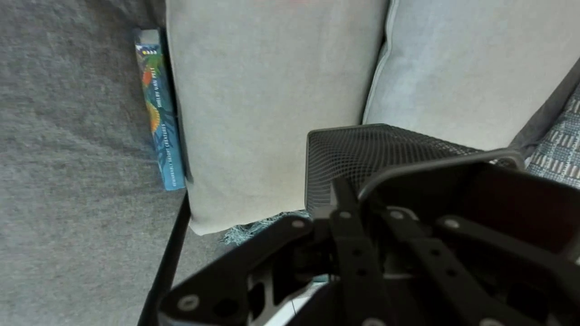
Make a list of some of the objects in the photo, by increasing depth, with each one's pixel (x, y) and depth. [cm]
light gray cushion: [473, 73], 40.6 cm
light gray cushion: [253, 78], 42.7 cm
blue book: [159, 104], 49.0 cm
blue woven pillow: [557, 158], 78.4 cm

